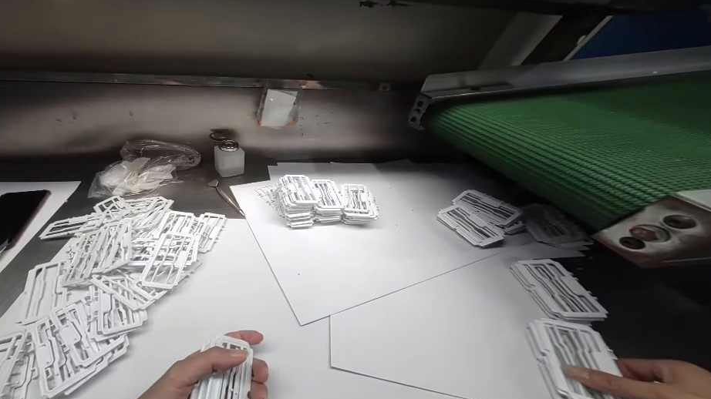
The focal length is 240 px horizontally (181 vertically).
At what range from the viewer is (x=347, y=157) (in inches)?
24.64

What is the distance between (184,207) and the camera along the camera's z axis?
371 millimetres

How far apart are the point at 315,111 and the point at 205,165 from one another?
0.944ft

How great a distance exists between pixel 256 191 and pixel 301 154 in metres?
0.179

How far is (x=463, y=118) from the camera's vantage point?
1.407ft

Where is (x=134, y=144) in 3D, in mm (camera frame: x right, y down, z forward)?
(-418, -135, 351)

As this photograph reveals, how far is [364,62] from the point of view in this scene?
1.669 ft

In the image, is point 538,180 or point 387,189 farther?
point 387,189

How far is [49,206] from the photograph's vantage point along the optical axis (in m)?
0.269

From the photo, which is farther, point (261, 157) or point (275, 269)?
point (261, 157)

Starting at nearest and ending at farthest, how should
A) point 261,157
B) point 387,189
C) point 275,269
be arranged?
point 275,269, point 261,157, point 387,189

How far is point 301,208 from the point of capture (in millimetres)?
394

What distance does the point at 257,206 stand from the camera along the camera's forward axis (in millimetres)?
427

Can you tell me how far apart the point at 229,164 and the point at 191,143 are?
0.105m

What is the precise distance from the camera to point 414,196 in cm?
59.0

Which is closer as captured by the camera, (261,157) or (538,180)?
(538,180)

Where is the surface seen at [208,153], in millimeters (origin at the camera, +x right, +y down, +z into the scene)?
(-306, -128, 453)

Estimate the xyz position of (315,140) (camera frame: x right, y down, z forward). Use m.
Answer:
(-0.082, -0.175, 0.544)

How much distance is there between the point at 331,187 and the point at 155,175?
1.104 feet

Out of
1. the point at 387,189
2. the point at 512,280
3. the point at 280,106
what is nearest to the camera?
the point at 280,106

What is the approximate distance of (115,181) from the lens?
0.315 metres

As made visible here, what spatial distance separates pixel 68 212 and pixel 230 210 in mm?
276

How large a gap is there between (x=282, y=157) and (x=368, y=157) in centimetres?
22.0
